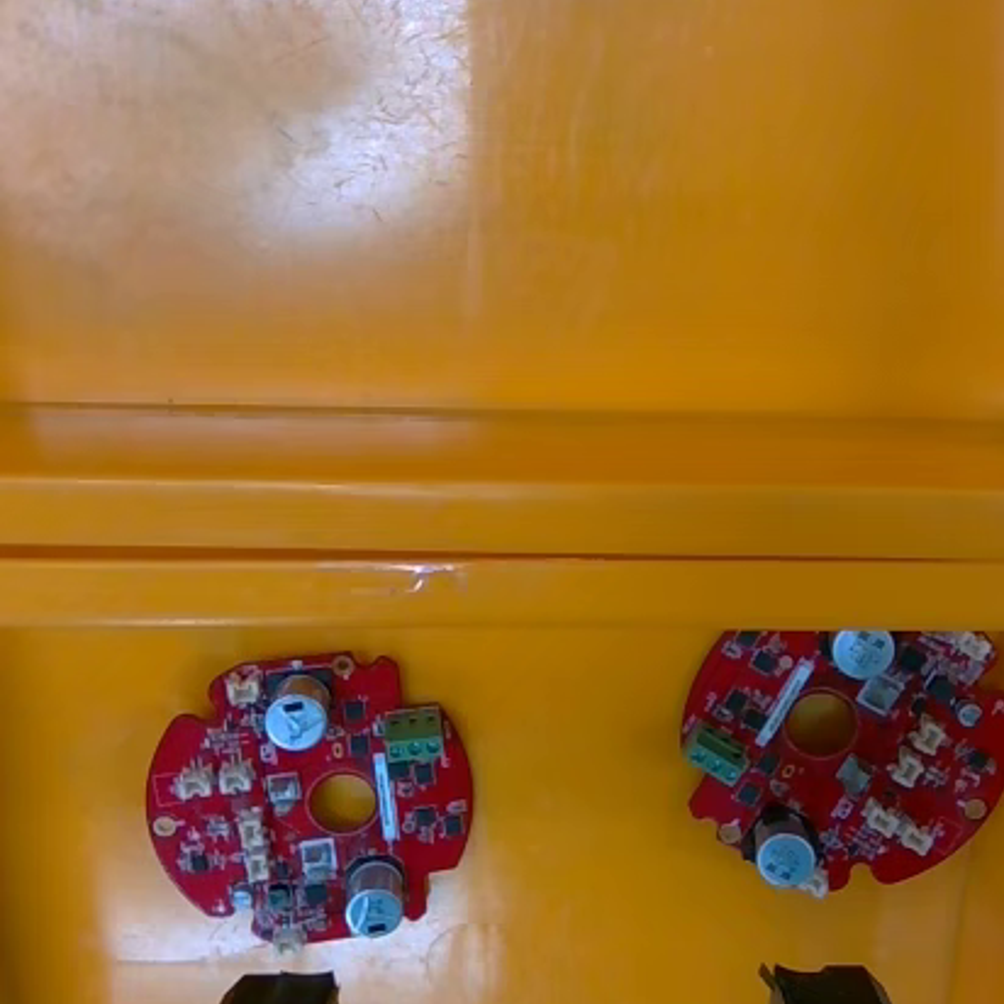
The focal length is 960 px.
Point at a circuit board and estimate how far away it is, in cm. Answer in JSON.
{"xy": [322, 798], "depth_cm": 28.1}
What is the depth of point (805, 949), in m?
0.303
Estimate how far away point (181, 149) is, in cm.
23.7
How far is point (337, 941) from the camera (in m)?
0.300
